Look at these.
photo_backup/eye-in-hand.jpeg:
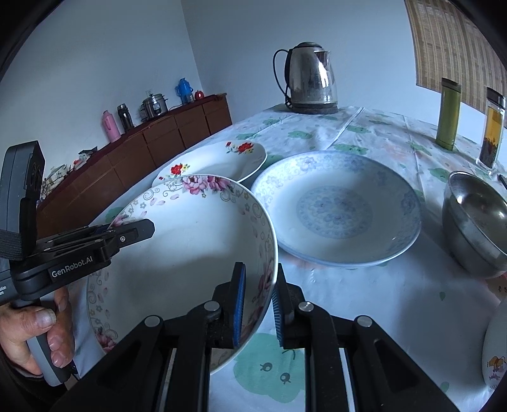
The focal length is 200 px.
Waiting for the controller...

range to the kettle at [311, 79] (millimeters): 465
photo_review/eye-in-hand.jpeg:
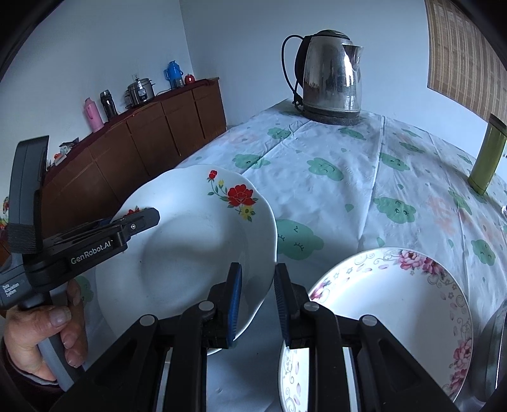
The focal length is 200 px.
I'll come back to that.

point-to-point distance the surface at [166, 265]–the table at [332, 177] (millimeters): 239
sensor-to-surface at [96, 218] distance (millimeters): 1307
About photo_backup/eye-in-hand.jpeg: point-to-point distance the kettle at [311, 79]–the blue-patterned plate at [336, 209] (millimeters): 503
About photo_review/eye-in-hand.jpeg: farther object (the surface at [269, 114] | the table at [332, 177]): surface at [269, 114]
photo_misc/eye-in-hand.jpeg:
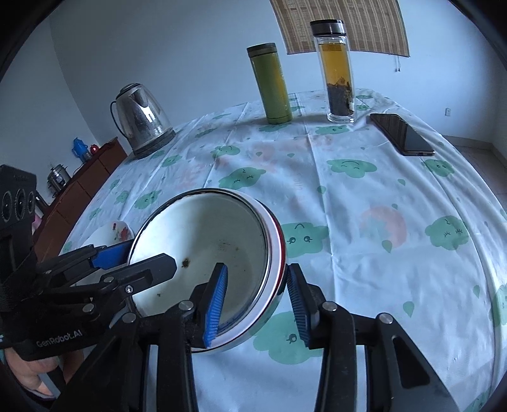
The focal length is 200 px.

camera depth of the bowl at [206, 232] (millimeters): 157
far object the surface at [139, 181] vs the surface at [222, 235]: surface at [139, 181]
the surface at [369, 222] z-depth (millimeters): 173
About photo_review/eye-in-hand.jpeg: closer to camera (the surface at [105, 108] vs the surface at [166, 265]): surface at [166, 265]
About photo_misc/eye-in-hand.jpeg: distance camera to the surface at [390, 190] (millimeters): 190
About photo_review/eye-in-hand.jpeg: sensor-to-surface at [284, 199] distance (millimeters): 240
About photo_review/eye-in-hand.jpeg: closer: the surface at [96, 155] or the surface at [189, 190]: surface at [189, 190]
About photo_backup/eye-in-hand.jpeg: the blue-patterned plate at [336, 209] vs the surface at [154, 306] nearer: surface at [154, 306]
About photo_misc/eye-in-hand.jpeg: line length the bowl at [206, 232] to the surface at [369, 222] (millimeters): 157
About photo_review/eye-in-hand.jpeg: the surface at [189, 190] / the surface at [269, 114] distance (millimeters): 402
